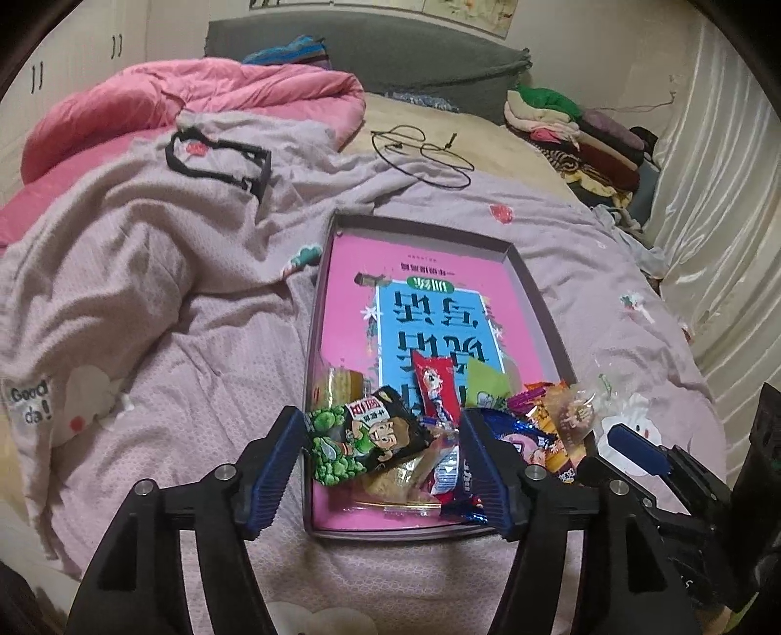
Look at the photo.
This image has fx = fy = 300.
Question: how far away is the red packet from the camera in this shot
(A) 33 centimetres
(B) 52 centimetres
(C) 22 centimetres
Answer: (C) 22 centimetres

